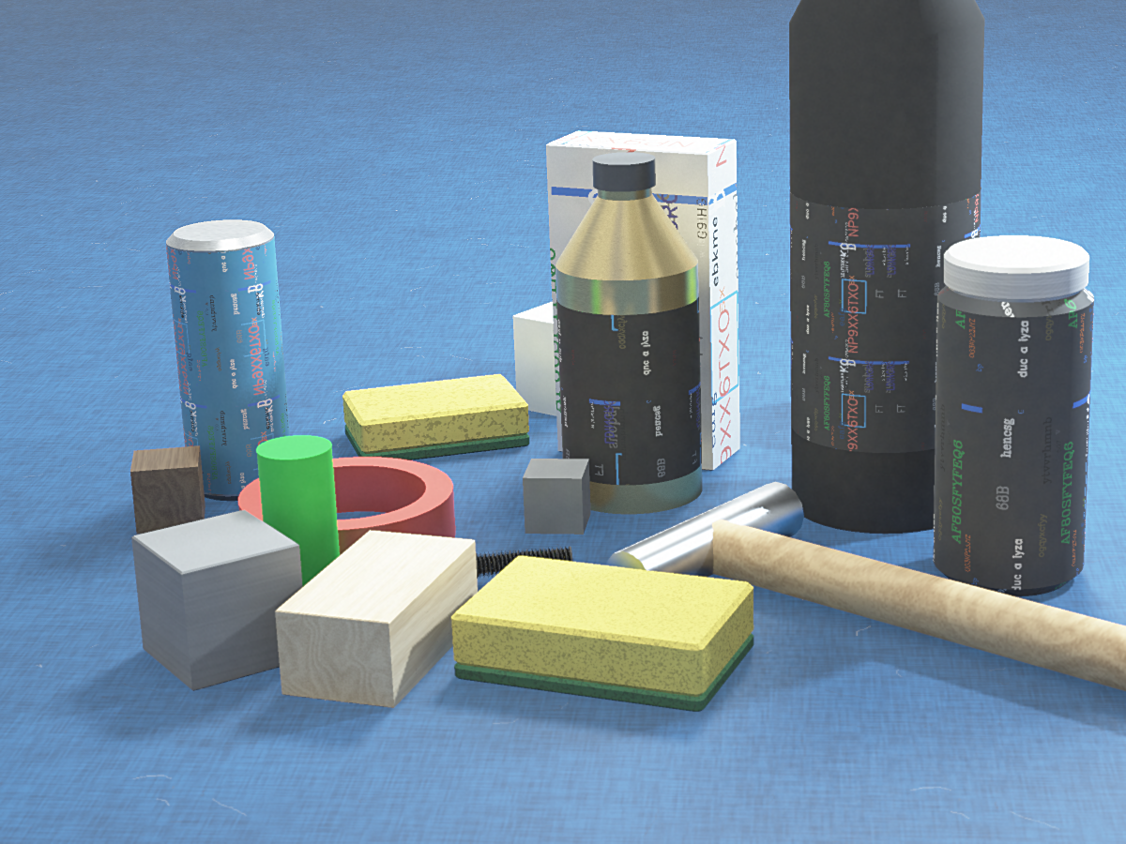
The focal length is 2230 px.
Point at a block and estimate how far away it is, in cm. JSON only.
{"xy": [167, 488], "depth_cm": 107.6}
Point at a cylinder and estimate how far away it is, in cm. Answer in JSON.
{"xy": [301, 497], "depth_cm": 95.8}
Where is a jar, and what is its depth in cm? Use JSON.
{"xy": [1012, 414], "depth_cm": 93.6}
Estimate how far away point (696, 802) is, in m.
0.799
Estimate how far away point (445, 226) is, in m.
1.689
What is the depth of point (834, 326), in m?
1.023
